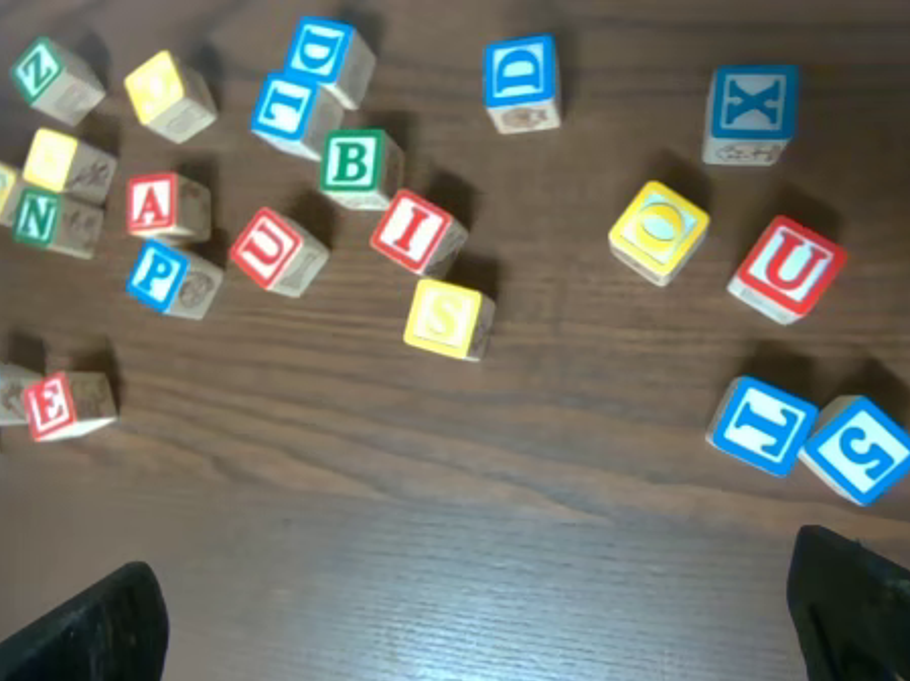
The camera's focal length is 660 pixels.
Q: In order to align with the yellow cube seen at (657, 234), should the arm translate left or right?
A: right
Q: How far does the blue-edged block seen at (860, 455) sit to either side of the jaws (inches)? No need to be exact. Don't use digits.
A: right: six inches
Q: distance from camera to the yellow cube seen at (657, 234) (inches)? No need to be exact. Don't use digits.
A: ten inches
